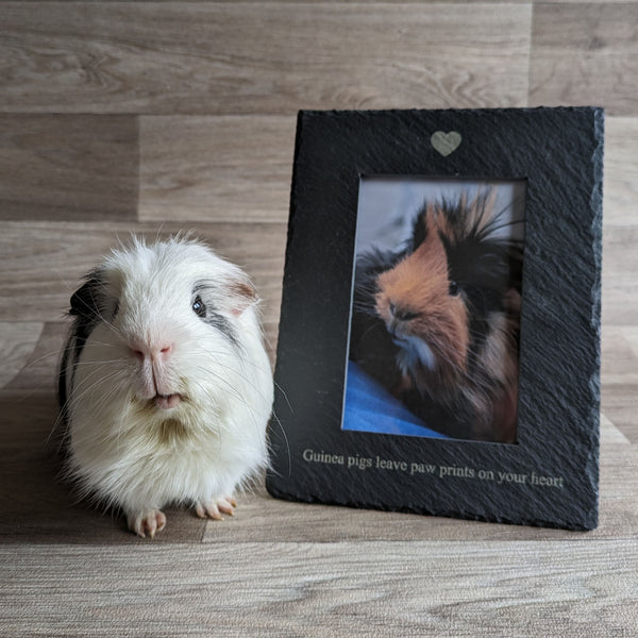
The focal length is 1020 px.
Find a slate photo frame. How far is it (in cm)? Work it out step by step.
Pixel: (543, 315)
Opposite edges: (438, 513), (451, 111)
Size in pixels = sqrt((451 - 438)**2 + (513 - 111)**2) = 402 px
True size ~ 22.4 cm
Distance from the camera = focal length * true size / size in pixels = 1020 * 22.4 / 402 = 56.8 cm
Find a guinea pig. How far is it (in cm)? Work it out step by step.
Pixel: (165, 383)
Opposite edges: (163, 527), (167, 240)
Size in pixels = sqrt((167 - 163)**2 + (527 - 240)**2) = 287 px
True size ~ 15.1 cm
Distance from the camera = focal length * true size / size in pixels = 1020 * 15.1 / 287 = 53.7 cm
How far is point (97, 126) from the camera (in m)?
0.758
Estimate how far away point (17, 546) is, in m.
0.538
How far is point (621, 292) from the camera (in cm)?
73.4
